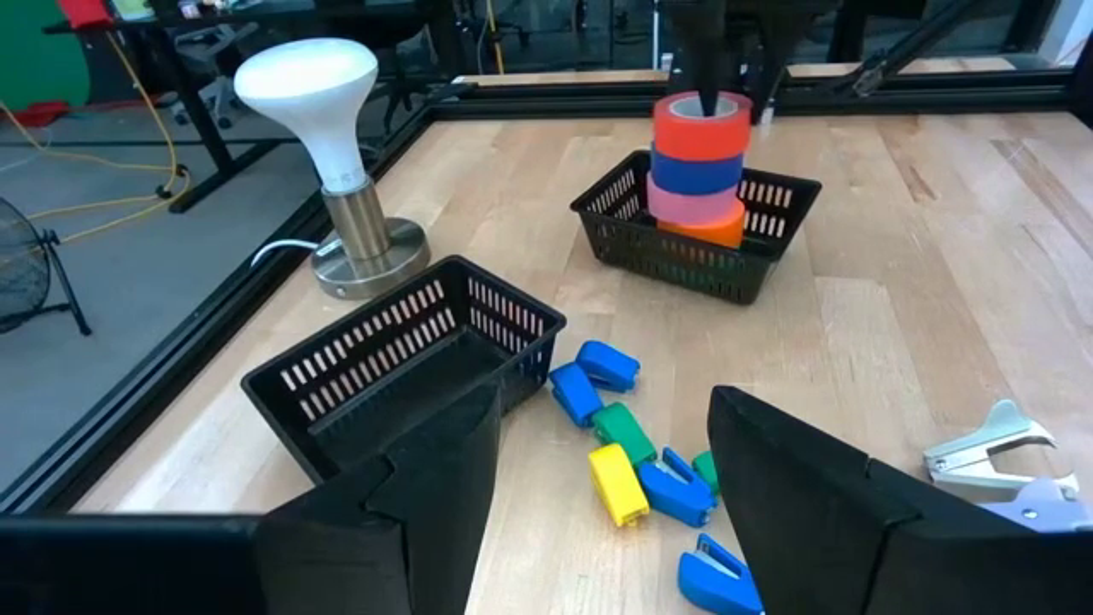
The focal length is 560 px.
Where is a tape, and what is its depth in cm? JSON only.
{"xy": [695, 137], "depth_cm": 34.9}
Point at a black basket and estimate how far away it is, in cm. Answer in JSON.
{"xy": [723, 272], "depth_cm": 38.4}
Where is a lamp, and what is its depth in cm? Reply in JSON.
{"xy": [304, 82], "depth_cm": 36.1}
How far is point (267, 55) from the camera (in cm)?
37.3
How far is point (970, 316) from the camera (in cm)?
36.5
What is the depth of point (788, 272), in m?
0.422
